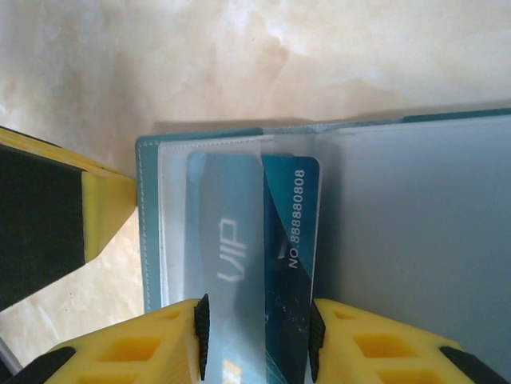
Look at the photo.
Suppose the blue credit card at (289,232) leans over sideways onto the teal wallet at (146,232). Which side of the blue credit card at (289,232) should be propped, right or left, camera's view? left
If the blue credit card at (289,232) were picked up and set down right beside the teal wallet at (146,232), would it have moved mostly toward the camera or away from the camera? away from the camera
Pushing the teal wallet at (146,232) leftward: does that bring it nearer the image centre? no
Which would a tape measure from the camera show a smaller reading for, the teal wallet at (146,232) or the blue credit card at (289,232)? the blue credit card
